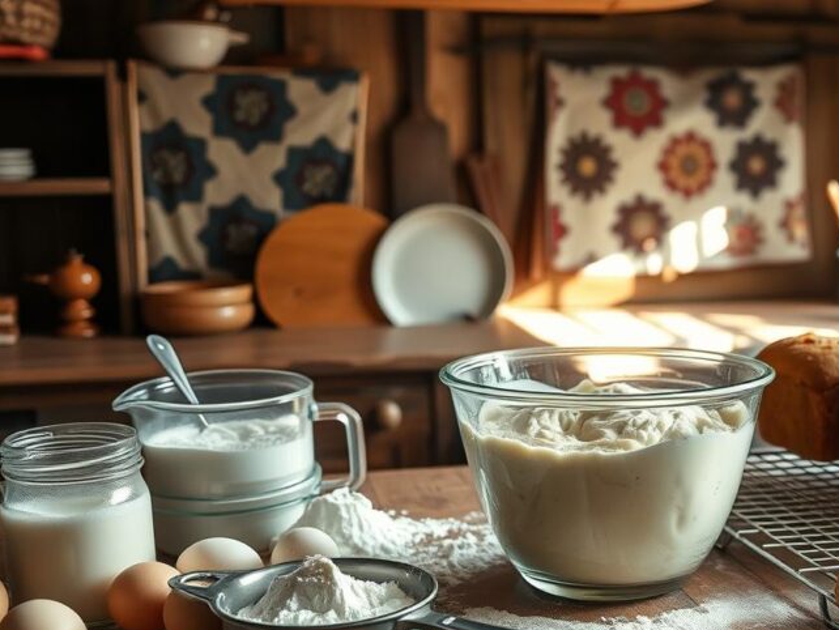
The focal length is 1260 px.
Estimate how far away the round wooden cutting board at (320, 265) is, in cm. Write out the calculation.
Endpoints: (254, 264), (371, 264)
Real size: about 26.8 cm
Size in the image = 371 - 254 = 117 px
Distance from the camera = focal length * real size / size in the image = 1260 * 26.8 / 117 = 288.6 cm
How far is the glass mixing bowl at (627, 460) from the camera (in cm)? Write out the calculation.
Endpoints: (440, 377), (774, 377)
Real size: about 29.3 cm
Size in the image = 774 - 440 = 334 px
Distance from the camera = focal length * real size / size in the image = 1260 * 29.3 / 334 = 110.5 cm
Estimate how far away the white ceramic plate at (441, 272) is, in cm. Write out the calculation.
Endpoints: (370, 264), (513, 264)
Real size: about 34.0 cm
Size in the image = 513 - 370 = 143 px
Distance from the camera = focal length * real size / size in the image = 1260 * 34.0 / 143 = 299.6 cm
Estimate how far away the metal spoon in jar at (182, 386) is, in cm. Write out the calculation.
Endpoints: (147, 335), (208, 425)
Real size: about 11.2 cm
Size in the image = sqrt((208 - 147)^2 + (425 - 335)^2) = 109 px
Distance from the camera = focal length * real size / size in the image = 1260 * 11.2 / 109 = 129.5 cm
